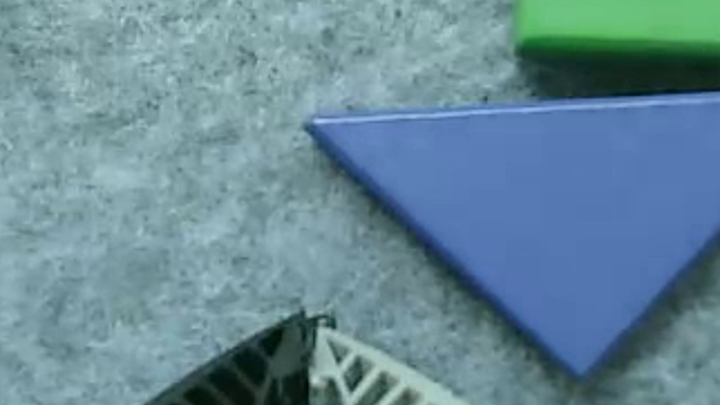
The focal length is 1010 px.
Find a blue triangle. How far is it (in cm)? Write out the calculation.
Position in the image: (573, 206)
Edge pixels: (575, 101), (591, 371)
Apparent size = sqrt((591 - 575)^2 + (371 - 101)^2) = 270 px
Physical size: about 3.1 cm
Depth = focal length * physical size / apparent size = 1010 * 3.1 / 270 = 11.6 cm
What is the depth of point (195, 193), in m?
0.130
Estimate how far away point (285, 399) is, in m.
0.110
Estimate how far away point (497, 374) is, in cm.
12.5
